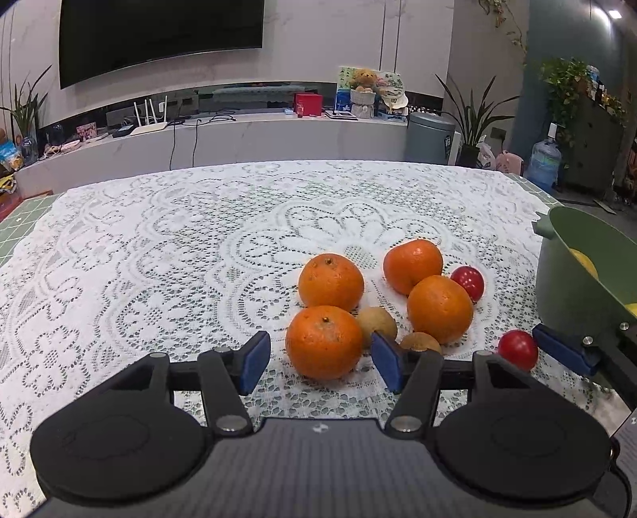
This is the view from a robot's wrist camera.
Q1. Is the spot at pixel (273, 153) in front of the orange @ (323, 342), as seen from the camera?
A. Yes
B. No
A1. B

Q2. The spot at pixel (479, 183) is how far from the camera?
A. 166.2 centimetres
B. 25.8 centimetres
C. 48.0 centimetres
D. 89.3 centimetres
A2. C

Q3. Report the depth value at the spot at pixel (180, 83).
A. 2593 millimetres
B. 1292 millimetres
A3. B

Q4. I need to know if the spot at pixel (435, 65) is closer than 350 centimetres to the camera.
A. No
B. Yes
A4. B

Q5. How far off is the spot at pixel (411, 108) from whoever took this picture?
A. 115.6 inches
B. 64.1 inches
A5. B

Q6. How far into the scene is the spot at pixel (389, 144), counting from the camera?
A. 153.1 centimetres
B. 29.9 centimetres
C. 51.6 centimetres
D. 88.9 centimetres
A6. A

